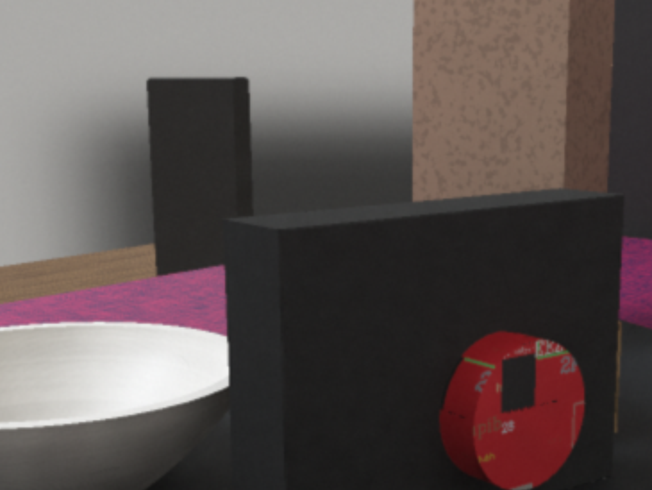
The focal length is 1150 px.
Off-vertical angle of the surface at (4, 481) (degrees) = 43°
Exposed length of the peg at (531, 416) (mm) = 12 mm
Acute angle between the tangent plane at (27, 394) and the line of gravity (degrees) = 44°
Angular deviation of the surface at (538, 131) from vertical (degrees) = 0°
